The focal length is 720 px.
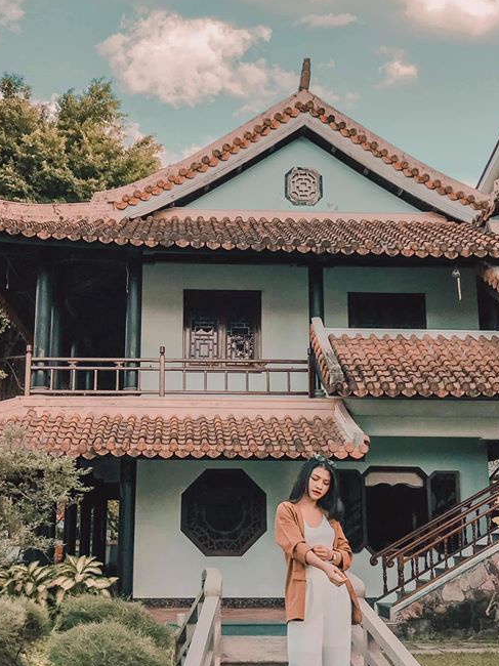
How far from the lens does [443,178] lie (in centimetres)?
1309

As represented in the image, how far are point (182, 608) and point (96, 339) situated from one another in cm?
675

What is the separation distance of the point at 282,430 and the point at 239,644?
3.57 meters

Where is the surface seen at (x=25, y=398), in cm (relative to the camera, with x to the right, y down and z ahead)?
(-313, 91, 997)

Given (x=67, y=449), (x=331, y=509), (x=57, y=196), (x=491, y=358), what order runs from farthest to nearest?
1. (x=57, y=196)
2. (x=491, y=358)
3. (x=67, y=449)
4. (x=331, y=509)

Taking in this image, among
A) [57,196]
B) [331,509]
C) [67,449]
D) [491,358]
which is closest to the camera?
[331,509]

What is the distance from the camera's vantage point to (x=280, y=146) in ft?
42.2

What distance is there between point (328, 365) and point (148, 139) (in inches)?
716

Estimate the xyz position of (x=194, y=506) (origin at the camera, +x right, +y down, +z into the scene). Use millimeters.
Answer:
(-802, 2520, 10354)

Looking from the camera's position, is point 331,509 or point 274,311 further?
point 274,311

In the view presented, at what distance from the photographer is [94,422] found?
970 centimetres

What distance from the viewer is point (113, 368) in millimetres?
9748

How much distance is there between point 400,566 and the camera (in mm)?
9058

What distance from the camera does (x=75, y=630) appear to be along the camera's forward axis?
15.7 feet

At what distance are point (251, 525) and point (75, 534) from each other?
435cm

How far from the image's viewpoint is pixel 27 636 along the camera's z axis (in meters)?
5.61

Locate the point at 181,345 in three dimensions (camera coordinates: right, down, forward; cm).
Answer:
(-108, 21, 1151)

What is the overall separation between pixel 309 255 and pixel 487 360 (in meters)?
2.97

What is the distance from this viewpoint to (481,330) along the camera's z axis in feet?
38.6

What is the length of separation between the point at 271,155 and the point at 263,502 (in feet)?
19.9

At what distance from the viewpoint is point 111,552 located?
17932 mm

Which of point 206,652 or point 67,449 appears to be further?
point 67,449

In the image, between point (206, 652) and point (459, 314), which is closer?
point (206, 652)
